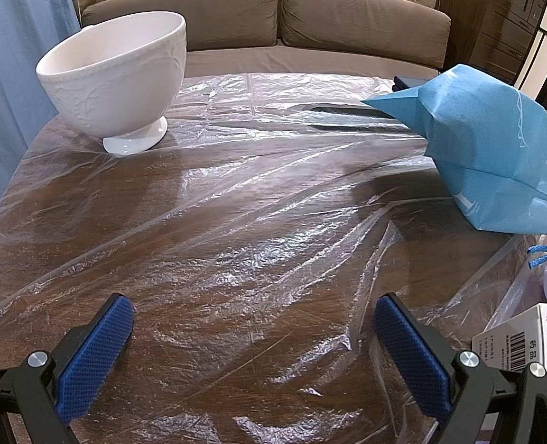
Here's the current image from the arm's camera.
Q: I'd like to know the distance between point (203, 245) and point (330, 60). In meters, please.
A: around 1.124 metres
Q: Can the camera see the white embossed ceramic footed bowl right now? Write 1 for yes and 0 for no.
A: 1
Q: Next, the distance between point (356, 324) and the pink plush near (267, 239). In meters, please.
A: I can't answer that: there isn't a pink plush in the photo.
